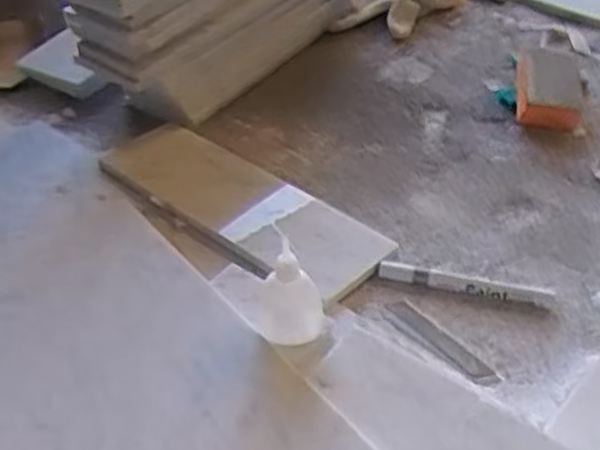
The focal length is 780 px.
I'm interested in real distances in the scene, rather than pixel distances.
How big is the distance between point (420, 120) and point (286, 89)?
16.1 cm

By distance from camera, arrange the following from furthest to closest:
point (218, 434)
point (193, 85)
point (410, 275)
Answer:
point (193, 85) → point (410, 275) → point (218, 434)

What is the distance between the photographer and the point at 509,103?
0.817 m

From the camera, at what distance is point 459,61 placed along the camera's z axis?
2.979 ft

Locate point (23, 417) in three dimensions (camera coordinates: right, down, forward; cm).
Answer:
(-18.2, 12.7, 50.2)

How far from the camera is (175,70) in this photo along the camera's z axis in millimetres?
787

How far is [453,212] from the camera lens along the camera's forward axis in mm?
736

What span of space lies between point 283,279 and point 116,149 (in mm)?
386

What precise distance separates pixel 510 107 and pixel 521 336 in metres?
0.285

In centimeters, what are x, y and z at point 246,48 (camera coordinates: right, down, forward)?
(-5.9, -19.2, 84.9)

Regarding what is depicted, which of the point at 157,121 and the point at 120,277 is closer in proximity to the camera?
the point at 120,277

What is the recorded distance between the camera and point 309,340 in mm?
554

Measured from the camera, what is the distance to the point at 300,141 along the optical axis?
2.690 ft

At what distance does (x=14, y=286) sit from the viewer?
1.934ft

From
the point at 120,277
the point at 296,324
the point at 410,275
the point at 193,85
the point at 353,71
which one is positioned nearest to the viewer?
the point at 296,324

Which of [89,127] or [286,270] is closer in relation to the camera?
[286,270]

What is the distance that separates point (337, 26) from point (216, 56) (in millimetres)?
200

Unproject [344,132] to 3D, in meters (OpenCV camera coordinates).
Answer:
(0.047, -0.097, 0.824)

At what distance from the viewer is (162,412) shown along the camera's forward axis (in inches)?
19.75

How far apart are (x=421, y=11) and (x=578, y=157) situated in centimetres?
29.5

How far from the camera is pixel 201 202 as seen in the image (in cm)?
75.4

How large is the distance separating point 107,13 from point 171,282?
319 mm
